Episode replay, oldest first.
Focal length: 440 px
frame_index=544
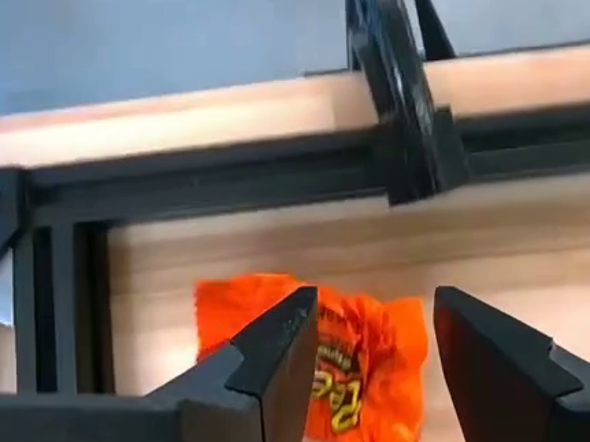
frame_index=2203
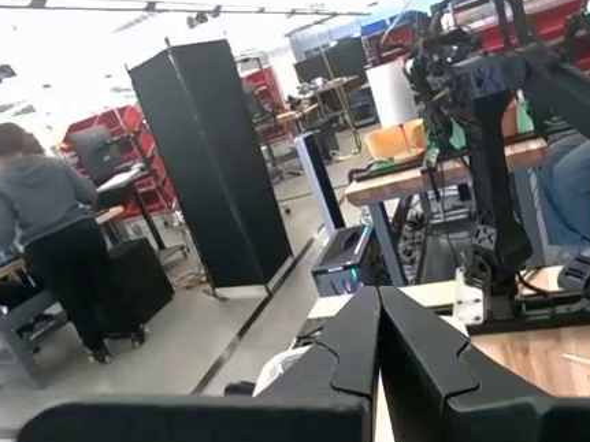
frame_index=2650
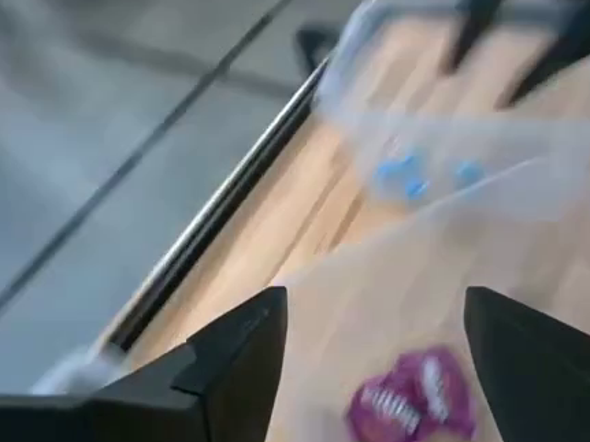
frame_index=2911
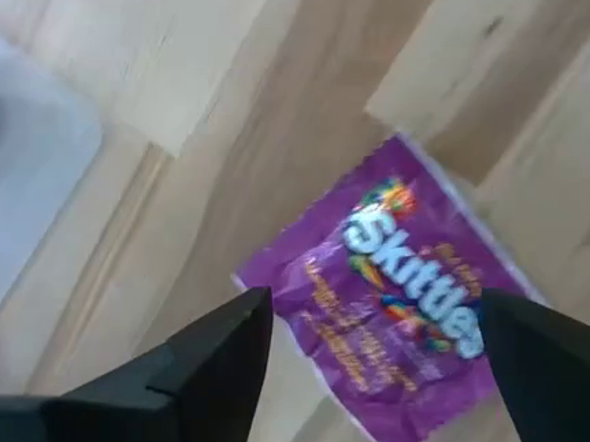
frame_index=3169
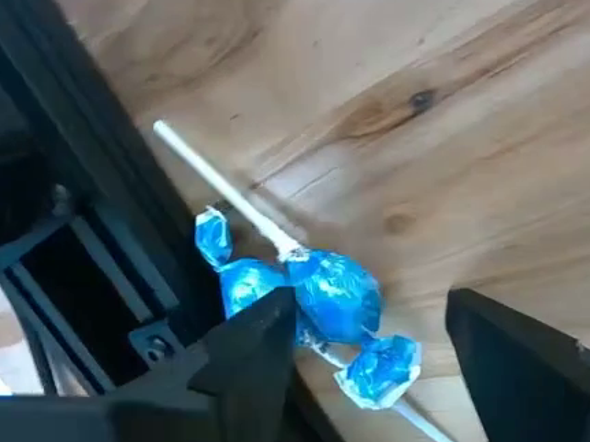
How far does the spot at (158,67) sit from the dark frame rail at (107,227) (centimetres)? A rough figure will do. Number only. 4
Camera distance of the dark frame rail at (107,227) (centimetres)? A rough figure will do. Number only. 12
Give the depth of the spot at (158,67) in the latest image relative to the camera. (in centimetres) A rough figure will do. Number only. 11
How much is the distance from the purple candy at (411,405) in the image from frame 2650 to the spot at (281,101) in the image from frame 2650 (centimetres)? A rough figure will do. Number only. 188
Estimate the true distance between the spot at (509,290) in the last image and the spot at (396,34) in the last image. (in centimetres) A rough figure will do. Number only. 6
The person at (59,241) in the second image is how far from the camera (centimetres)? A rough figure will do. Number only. 301
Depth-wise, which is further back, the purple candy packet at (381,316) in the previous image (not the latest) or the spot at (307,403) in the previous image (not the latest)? spot at (307,403) in the previous image (not the latest)
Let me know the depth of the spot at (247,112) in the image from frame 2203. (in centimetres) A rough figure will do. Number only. 355
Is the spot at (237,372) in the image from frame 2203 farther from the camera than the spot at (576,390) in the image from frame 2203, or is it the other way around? spot at (237,372) in the image from frame 2203
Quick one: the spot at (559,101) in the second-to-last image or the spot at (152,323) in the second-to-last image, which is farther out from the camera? spot at (152,323) in the second-to-last image
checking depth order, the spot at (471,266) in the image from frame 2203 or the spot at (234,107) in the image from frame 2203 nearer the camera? spot at (471,266) in the image from frame 2203
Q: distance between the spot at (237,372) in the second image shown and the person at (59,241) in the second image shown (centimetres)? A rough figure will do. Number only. 146
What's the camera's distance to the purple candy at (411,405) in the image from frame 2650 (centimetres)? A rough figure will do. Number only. 36
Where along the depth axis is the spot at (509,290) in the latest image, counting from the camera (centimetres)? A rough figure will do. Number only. 9
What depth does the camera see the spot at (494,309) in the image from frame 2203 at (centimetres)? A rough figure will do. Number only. 68
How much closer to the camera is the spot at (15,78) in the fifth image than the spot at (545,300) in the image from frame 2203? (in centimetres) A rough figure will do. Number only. 56
